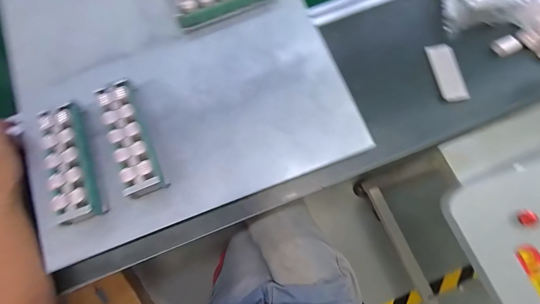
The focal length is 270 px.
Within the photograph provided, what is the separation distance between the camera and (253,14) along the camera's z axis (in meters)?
0.507

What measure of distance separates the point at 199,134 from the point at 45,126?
9.49 inches

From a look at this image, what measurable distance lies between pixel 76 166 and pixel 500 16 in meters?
0.802

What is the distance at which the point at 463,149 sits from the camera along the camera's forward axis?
24.81 inches

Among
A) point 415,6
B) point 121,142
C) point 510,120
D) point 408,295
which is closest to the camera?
point 121,142

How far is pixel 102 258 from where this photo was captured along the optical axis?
0.439 meters

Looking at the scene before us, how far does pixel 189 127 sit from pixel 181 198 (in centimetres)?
12.4

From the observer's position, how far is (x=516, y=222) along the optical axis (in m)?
0.444

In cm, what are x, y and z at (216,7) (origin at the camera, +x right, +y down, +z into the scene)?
(-9.8, -26.2, 48.7)

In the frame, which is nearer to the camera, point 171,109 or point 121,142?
point 121,142

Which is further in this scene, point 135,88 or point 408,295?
point 408,295

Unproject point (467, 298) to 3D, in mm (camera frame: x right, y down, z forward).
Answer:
(765, 567, 1040)

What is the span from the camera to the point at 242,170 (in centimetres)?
44.9

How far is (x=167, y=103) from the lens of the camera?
0.474 m

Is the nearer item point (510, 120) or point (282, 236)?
point (282, 236)

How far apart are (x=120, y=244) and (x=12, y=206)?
0.569 ft

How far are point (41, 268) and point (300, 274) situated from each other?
0.441m

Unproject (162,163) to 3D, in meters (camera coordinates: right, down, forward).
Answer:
(-0.182, 0.019, 0.454)

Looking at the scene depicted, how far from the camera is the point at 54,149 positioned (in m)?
0.418

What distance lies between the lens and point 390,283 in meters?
1.069

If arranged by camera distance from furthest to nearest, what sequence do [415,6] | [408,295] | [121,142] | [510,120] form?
1. [408,295]
2. [510,120]
3. [415,6]
4. [121,142]

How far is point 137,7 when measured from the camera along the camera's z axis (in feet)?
1.719

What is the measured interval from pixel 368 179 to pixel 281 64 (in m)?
0.756
